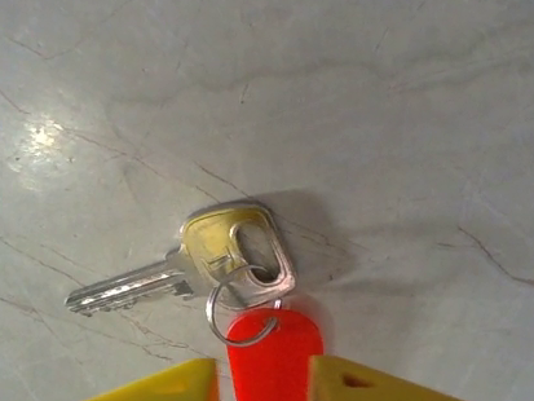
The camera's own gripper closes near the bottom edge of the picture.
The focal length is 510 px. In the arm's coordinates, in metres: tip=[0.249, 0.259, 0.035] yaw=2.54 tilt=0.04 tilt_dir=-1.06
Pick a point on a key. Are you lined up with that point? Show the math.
Key: pixel (228, 237)
Going straight down, the gripper lands at: (266, 308)
Gap right in the picture ~ -0.007 m
Gap up in the picture ~ 0.018 m
Picture right, in the arm's axes = (cos(yaw), sin(yaw)) = (cos(2.54), sin(2.54)) = (-0.824, 0.566)
Picture up, in the arm's axes = (-sin(yaw), cos(yaw)) = (-0.566, -0.824)
Move = gap right * picture right + gap up * picture up = -0.007 * (-0.824, 0.566) + 0.018 * (-0.566, -0.824) = (-0.004, -0.019) m
Goal = tip + move = (0.249, 0.259) + (-0.004, -0.019) = (0.245, 0.240) m
Distance to move = sqrt((-0.004)**2 + (-0.019)**2) = 0.019 m
Lined up (within 0.02 m)? 0.019 < 0.02, so yes
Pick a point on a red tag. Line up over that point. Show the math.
Red tag: pixel (268, 368)
Going straight down, the gripper lands at: (266, 308)
Gap right in the picture ~ 0.001 m
Gap up in the picture ~ -0.017 m
Picture right, in the arm's axes = (cos(yaw), sin(yaw)) = (cos(2.54), sin(2.54)) = (-0.824, 0.566)
Picture up, in the arm's axes = (-sin(yaw), cos(yaw)) = (-0.566, -0.824)
Move = gap right * picture right + gap up * picture up = 0.001 * (-0.824, 0.566) + (-0.017) * (-0.566, -0.824) = (0.009, 0.015) m
Goal = tip + move = (0.249, 0.259) + (0.009, 0.015) = (0.258, 0.274) m
Distance to move = sqrt(0.009**2 + 0.015**2) = 0.017 m
Lined up already (within 0.02 m)? 0.017 < 0.02, so yes
